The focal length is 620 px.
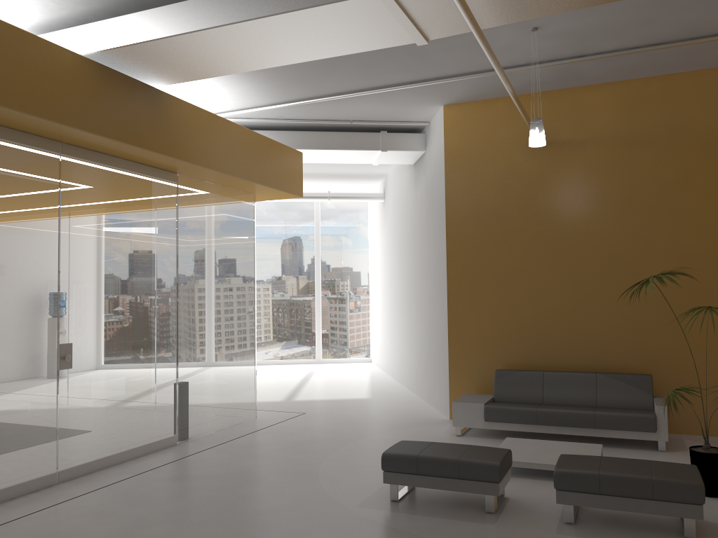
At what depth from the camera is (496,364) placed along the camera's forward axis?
856cm

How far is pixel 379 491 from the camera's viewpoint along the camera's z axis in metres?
5.54

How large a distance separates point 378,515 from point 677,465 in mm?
2321

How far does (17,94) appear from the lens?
508cm

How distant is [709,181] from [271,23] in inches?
223

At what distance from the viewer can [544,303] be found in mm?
8328

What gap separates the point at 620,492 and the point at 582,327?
386 centimetres

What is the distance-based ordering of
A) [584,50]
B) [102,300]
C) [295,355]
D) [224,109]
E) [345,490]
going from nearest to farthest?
[345,490]
[102,300]
[584,50]
[224,109]
[295,355]

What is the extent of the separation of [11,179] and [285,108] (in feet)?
14.2

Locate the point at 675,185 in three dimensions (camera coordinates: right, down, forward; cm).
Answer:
(395, -104, 776)

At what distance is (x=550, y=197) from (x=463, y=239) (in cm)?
130

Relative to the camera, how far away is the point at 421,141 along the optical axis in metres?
10.1

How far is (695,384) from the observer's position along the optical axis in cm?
759

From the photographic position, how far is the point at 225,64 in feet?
20.0

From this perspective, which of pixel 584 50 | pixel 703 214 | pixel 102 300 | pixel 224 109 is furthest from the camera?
pixel 224 109

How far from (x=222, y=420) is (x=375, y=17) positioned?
556 centimetres

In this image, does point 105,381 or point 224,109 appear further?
point 224,109

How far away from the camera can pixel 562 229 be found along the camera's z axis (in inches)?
326

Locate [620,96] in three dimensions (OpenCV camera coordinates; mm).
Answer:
(3393, -2239, 8055)

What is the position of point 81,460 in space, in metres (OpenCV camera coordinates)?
(-2.75, 1.90, 6.17)

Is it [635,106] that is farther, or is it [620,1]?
[635,106]

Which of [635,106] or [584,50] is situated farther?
[635,106]

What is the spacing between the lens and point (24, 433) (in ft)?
18.4
